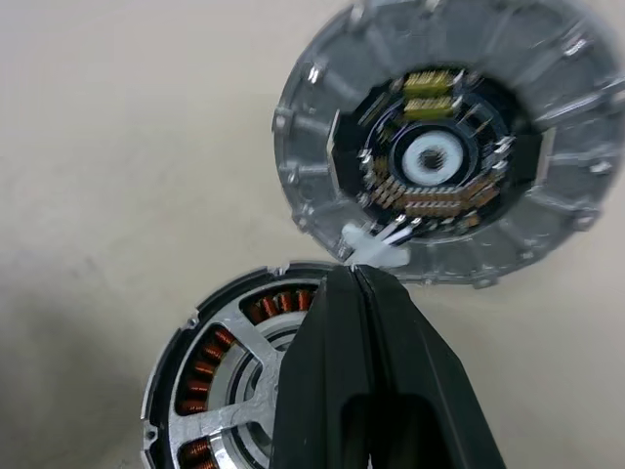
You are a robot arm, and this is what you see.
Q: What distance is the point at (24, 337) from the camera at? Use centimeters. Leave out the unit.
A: 14.6
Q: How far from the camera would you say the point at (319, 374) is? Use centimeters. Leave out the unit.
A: 6.1
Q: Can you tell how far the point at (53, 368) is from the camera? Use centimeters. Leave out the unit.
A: 14.0
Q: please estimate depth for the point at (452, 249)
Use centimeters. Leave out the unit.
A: 12.0
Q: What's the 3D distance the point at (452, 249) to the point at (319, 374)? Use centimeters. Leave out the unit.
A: 7.5
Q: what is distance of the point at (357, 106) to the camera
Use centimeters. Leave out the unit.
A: 10.4
